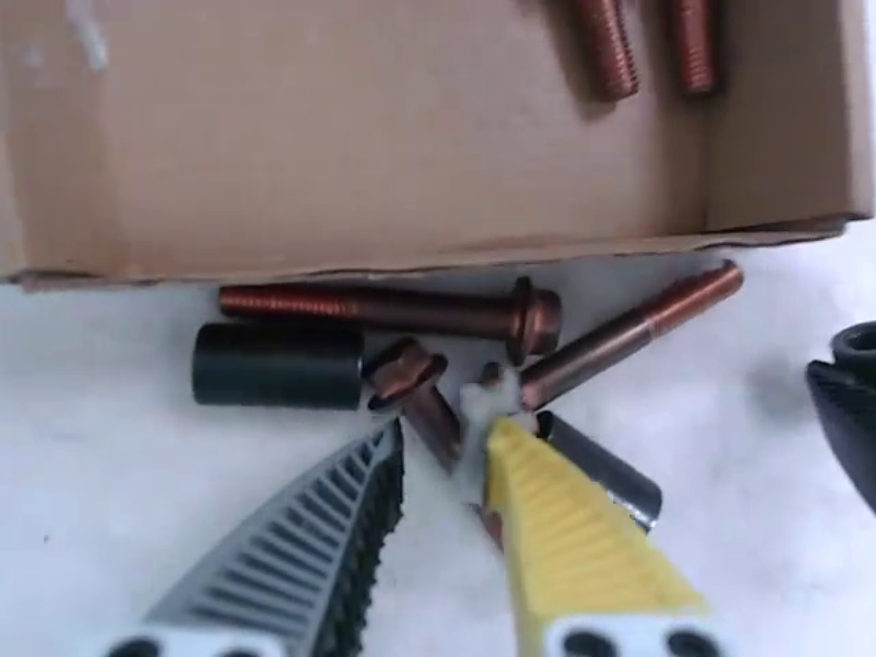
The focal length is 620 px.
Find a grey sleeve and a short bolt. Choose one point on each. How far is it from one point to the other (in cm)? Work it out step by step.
Grey sleeve: at (601, 468), depth ≈ 15.4 cm
Short bolt: at (405, 374), depth ≈ 15.2 cm
Gap across the image ≈ 5.4 cm
Depth gap = 15.4 − 15.2 = 0.2 cm
Distance = √(gap across the image² + depth gap²) = √(5.4² + 0.2²) = 5.4 cm
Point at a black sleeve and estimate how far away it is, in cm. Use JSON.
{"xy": [277, 366], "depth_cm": 14.2}
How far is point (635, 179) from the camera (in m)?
0.169
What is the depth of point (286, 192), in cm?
15.5
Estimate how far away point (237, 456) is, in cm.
15.5
